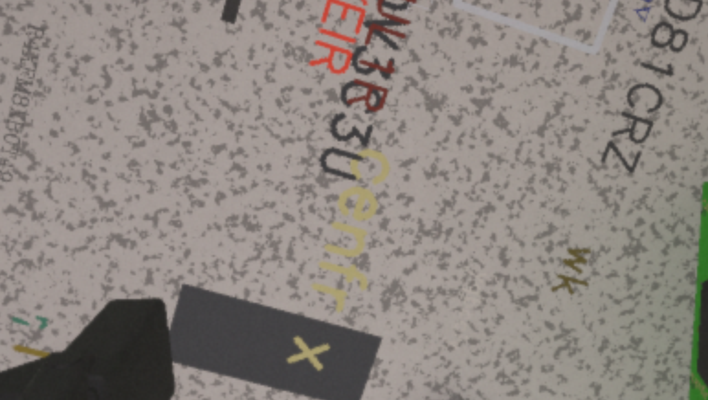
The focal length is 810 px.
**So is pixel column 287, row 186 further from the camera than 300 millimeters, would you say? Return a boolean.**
false

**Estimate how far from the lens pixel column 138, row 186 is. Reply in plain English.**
Pixel column 138, row 186 sits about 214 millimeters away.

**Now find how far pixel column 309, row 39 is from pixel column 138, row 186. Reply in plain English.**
58 millimeters or so.

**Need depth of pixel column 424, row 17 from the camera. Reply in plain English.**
It's roughly 198 millimeters from the lens.

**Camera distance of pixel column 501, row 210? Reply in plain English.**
The camera is 213 millimeters from pixel column 501, row 210.

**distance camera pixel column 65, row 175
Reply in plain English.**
214 millimeters, roughly.

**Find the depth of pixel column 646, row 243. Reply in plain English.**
That's 214 millimeters.

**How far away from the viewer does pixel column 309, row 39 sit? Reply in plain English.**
Looks like 201 millimeters.

